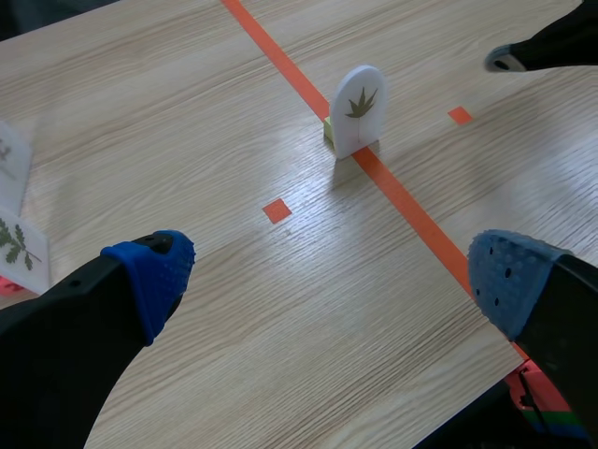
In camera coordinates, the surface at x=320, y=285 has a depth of 12.0 in.
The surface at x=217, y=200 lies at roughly 13.5 in from the camera.
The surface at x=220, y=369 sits 11.0 in from the camera.
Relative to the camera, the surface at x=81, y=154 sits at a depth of 14.7 in.
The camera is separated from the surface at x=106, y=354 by 3.2 in.
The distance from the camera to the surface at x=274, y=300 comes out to 11.8 in.
